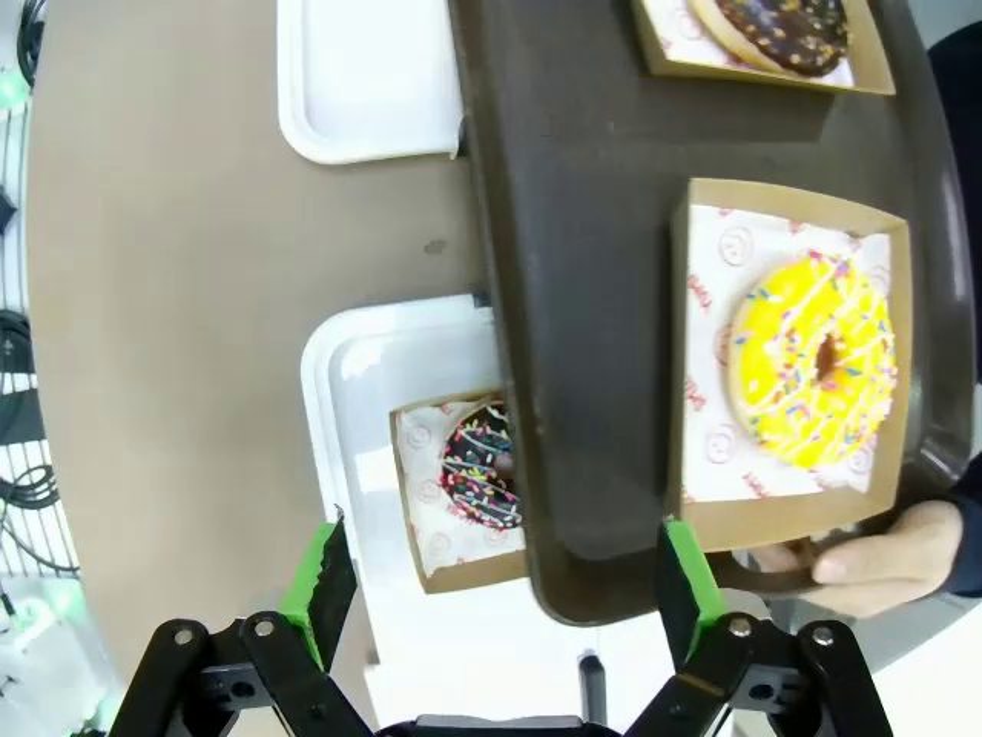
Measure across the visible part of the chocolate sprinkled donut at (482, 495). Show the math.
Actual span ≈ 8.1 cm
Opposite edges: (468, 414), (485, 525)
Span in pixels = √((485 − 468)² + (525 − 414)²) = 112 px
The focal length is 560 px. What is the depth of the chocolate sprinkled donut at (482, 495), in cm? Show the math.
Depth = focal length × actual span ÷ span in pixels = 560 × 8.1 ÷ 112 = 40.5 cm
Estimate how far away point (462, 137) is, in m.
0.361
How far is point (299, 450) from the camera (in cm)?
40.1
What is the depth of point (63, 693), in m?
0.420
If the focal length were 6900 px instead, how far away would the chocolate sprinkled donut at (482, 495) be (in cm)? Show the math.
Depth = focal length × actual span ÷ span in pixels = 6900 × 8.1 ÷ 112 = 499.0 cm
